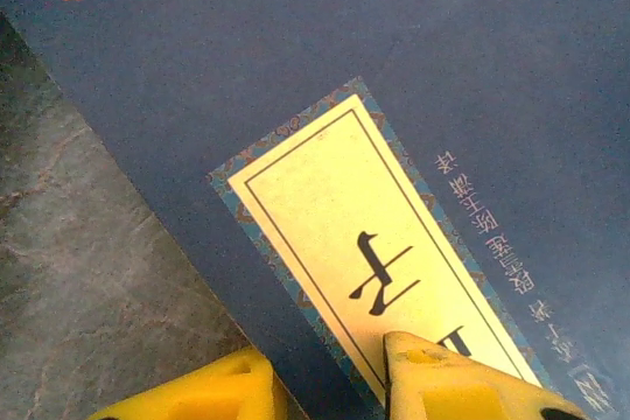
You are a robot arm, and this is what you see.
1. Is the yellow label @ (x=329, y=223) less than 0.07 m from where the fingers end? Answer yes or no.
yes
